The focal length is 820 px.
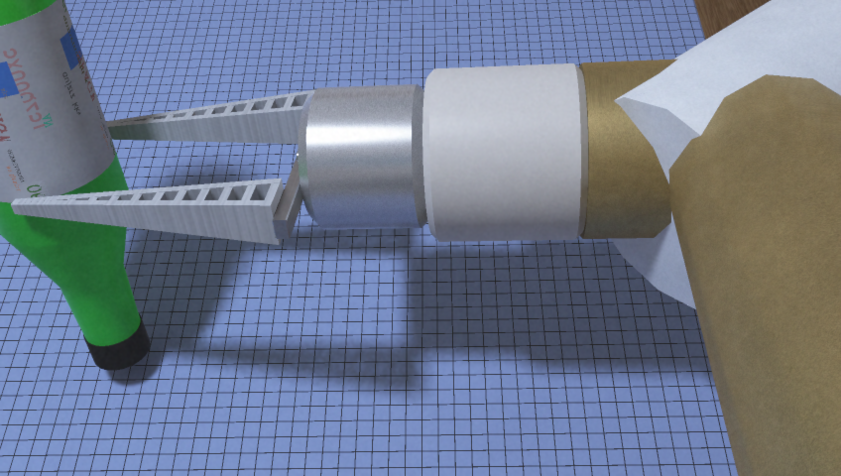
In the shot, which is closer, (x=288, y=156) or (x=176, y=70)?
(x=288, y=156)

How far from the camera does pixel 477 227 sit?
0.334 m

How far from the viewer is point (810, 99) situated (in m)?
0.267

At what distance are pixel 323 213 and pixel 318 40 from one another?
29.4cm

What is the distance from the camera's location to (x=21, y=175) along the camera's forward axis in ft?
1.125

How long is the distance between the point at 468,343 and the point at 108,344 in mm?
189

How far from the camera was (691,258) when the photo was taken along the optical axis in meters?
0.243

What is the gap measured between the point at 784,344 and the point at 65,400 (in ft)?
1.285

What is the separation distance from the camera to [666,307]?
1.512 ft

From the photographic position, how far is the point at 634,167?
12.31 inches

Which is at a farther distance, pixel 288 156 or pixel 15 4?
pixel 288 156

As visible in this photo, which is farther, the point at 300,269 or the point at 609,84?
the point at 300,269

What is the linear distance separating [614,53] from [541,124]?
0.294 meters

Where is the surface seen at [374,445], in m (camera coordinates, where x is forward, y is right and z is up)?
(0.421, -0.024, -0.106)

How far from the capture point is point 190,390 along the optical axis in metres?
0.443

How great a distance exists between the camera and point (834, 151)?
215mm

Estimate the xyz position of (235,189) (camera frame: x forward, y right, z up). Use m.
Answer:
(0.334, -0.075, 0.019)

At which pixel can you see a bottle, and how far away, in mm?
(63, 162), 348 mm
